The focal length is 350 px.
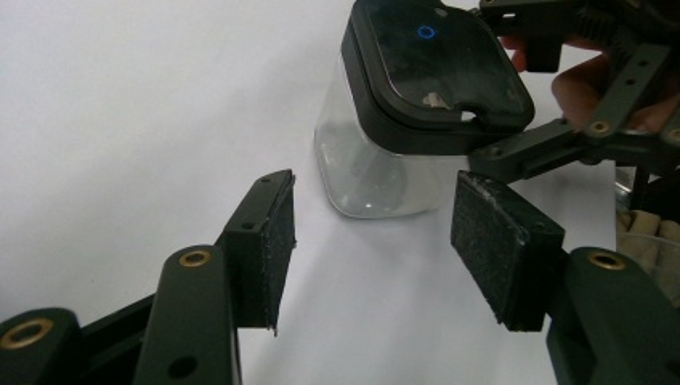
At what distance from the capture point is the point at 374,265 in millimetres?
188

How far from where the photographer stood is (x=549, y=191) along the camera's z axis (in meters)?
0.249

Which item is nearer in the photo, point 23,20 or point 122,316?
point 122,316

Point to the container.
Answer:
(401, 135)

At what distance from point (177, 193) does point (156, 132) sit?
4.1cm

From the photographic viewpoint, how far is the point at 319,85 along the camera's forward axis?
0.242m

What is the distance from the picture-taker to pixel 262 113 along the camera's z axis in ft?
0.714

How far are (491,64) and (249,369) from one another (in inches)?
6.70

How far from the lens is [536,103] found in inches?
11.56

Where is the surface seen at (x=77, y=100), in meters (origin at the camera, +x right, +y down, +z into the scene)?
(-0.144, -0.051, 0.189)

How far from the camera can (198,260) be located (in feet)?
0.234

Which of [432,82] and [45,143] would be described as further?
[45,143]

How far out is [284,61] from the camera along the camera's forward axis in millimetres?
243

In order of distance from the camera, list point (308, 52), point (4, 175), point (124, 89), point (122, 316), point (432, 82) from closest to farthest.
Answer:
point (122, 316) < point (432, 82) < point (4, 175) < point (124, 89) < point (308, 52)

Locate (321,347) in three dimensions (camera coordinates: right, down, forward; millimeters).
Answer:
(-9, 72, 162)

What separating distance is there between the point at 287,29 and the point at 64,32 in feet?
0.457

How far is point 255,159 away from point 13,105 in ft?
0.409

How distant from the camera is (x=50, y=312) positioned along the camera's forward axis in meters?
0.057
